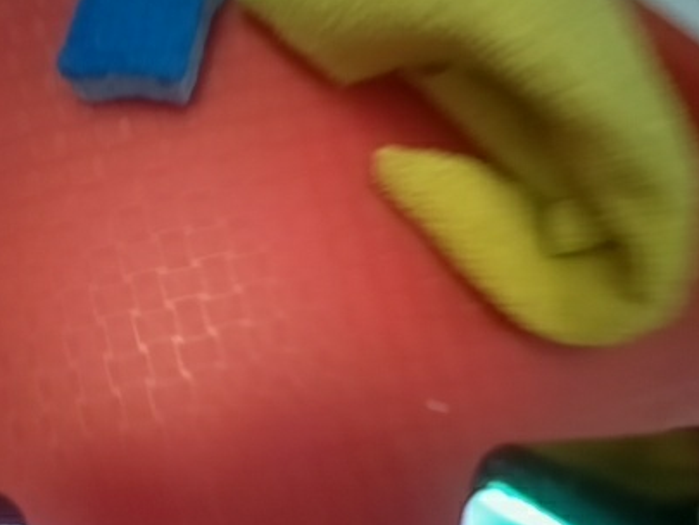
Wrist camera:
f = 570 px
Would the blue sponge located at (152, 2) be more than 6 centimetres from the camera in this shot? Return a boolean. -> True
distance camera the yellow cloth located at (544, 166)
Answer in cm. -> 13.4 centimetres
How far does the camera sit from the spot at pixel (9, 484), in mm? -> 114 millimetres
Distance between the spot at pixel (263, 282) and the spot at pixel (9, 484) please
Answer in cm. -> 7.5 centimetres
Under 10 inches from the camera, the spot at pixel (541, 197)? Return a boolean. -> True
